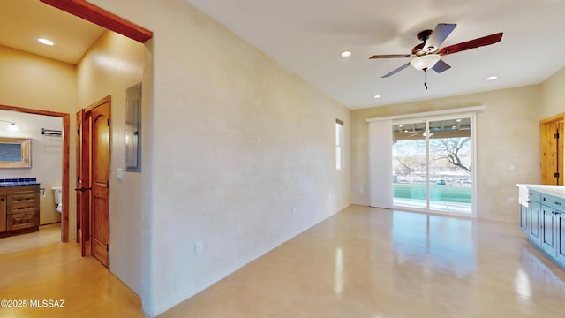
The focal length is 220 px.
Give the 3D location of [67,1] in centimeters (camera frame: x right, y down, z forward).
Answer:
(-136, -99, 142)

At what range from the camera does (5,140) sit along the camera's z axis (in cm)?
421

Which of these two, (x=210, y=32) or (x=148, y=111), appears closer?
(x=148, y=111)

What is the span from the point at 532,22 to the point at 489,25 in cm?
43

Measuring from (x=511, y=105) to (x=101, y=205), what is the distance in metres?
7.51

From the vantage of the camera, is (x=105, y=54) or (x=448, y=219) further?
(x=448, y=219)

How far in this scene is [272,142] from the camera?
3.29m

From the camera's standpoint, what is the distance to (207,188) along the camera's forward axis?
2299 mm

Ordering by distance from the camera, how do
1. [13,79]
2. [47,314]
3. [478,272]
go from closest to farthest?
[47,314] < [478,272] < [13,79]

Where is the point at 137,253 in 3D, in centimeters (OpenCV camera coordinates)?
(-142, 93, 220)

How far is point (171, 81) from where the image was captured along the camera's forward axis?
6.48 feet

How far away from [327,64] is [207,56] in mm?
1931

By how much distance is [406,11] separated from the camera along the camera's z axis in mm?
2242

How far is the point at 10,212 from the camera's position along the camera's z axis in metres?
3.88

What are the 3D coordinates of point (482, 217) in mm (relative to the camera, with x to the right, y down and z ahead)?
(4406, 1293, 4957)

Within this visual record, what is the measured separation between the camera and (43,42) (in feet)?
9.95

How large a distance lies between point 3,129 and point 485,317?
24.9 feet

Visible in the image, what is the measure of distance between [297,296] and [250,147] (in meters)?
1.72

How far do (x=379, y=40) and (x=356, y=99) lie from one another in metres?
2.75

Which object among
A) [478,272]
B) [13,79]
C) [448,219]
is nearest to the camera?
[478,272]

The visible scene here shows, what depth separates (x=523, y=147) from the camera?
4602 millimetres

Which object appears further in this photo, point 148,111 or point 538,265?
point 538,265

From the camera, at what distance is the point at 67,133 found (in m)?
3.62
